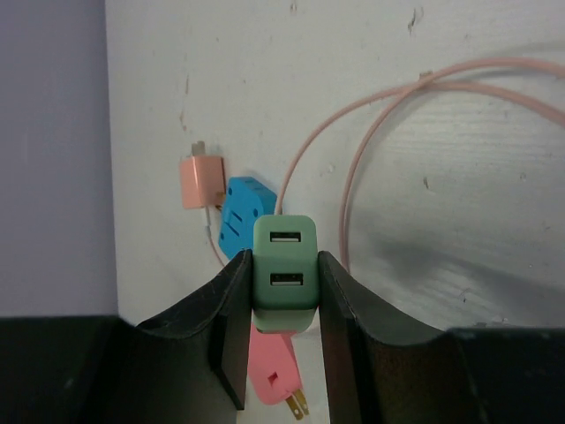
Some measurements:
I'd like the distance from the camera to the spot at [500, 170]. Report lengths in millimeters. It's roughly 135 millimetres from the lens.
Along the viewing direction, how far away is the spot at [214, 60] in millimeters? 294 millimetres or so.
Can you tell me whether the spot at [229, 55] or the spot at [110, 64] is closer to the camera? The spot at [229, 55].
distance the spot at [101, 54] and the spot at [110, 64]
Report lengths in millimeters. The distance is about 63 millimetres.
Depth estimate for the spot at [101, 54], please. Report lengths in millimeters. 576 millimetres, roughly.
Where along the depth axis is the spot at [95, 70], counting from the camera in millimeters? 577 millimetres from the camera.
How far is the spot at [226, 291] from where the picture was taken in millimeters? Roughly 98 millimetres.
